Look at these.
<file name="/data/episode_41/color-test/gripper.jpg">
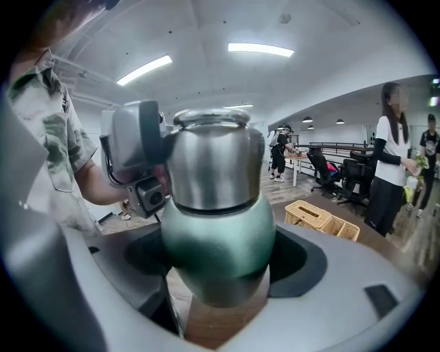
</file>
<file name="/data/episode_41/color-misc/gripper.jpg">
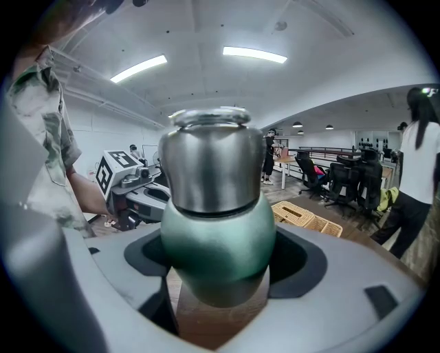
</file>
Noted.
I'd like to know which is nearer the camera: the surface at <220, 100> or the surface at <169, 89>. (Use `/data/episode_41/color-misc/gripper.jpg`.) The surface at <169, 89>
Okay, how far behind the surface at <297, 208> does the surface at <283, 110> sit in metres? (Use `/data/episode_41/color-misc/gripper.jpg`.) About 3.08 m
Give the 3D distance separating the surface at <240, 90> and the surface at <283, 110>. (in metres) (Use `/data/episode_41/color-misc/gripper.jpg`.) About 2.25 m
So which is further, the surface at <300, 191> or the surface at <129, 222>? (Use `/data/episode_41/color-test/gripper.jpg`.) The surface at <300, 191>
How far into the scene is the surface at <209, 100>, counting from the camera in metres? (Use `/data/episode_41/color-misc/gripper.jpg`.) About 4.72 m
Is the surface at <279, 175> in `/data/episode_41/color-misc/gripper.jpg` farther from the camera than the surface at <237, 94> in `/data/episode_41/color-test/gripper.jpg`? No
